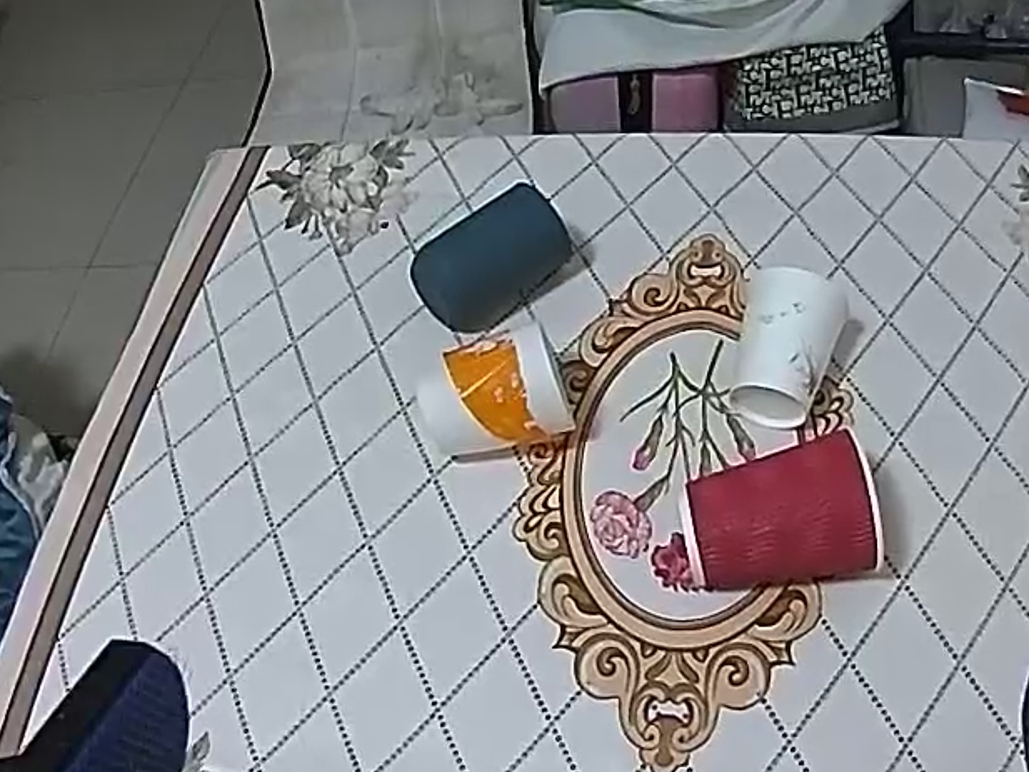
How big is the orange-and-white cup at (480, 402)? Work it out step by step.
Actual span ≈ 9.3 cm
Edges: (423, 427), (559, 369)
Apparent span = √((559 − 423)² + (427 − 369)²) = 148 px
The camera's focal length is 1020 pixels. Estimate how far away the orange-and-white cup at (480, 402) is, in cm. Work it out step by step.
Distance from the camera = focal length × actual span / apparent span = 1020 × 9.3 / 148 = 64.1 cm
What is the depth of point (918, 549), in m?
0.61
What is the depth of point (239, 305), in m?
0.78
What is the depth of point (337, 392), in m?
0.72
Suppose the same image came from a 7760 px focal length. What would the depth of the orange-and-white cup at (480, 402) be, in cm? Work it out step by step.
Distance from the camera = focal length × actual span / apparent span = 7760 × 9.3 / 148 = 487.6 cm
